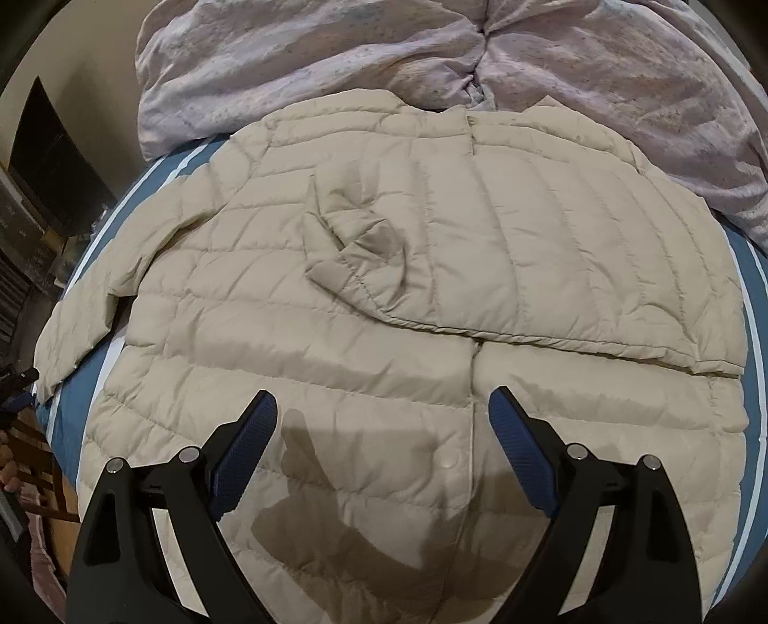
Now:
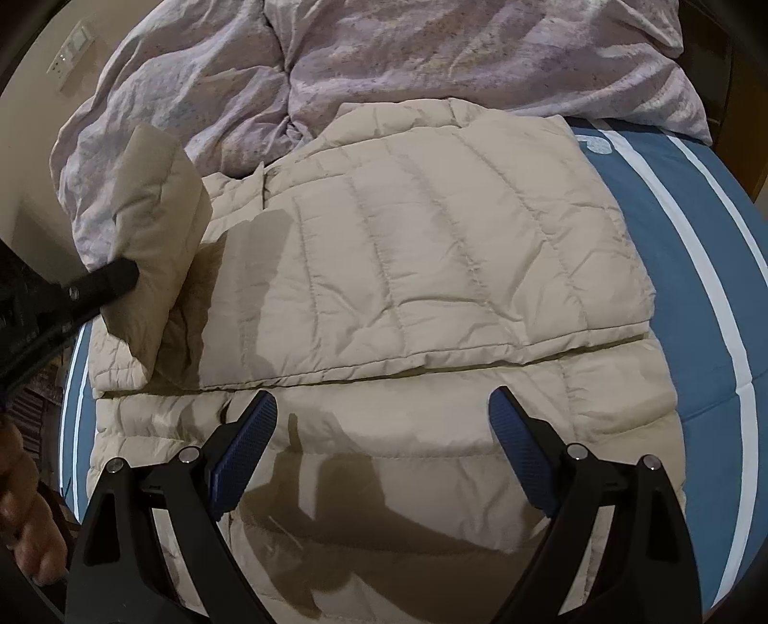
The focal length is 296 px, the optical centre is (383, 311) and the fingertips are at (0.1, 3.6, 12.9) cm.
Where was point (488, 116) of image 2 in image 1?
[656, 172]
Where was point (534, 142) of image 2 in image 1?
[702, 218]
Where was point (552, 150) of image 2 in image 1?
[712, 231]
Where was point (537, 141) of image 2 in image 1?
[703, 218]
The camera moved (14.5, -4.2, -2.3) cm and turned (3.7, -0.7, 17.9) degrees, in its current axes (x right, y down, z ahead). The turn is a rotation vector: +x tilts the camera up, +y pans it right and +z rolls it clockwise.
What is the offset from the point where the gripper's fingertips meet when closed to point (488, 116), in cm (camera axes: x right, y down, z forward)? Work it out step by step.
Match in image 1: (656, 172)
Lens distortion: too large to triangulate
Depth ≈ 22.1 cm
Right of the camera ≈ 9.9 cm
Down from the camera ≈ -18.2 cm
Offset = (right, down, depth) - fingertips = (9.9, -18.2, 22.1) - (0.1, 3.6, 12.9) = (9.8, -21.8, 9.2) cm
Between the fingers? no
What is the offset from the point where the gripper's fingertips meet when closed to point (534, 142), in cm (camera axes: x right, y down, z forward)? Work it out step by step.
Match in image 1: (702, 218)
Lens distortion: too large to triangulate
Depth ≈ 15.9 cm
Right of the camera ≈ 10.3 cm
Down from the camera ≈ -11.5 cm
Offset = (right, down, depth) - fingertips = (10.3, -11.5, 15.9) - (0.1, 3.6, 12.9) = (10.2, -15.1, 3.0) cm
Between the fingers? no
